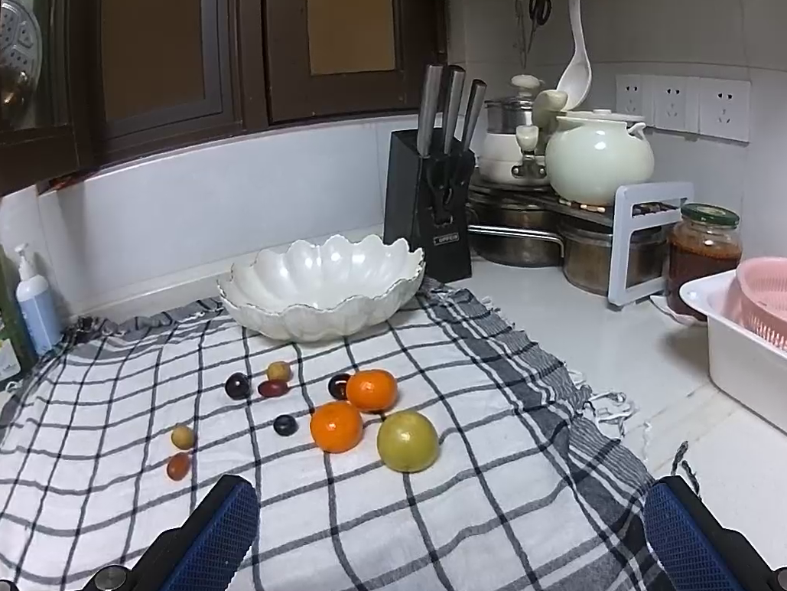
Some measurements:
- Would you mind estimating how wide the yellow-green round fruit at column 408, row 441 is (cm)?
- ~5.0 cm
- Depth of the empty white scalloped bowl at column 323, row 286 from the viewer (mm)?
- ~700 mm
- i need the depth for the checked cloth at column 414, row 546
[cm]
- ~29.7 cm
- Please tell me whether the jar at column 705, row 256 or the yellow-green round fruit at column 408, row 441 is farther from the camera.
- the jar
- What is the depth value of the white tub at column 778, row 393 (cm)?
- ~35.4 cm
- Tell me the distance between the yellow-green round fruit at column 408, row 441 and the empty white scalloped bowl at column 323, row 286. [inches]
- ~16.4 in
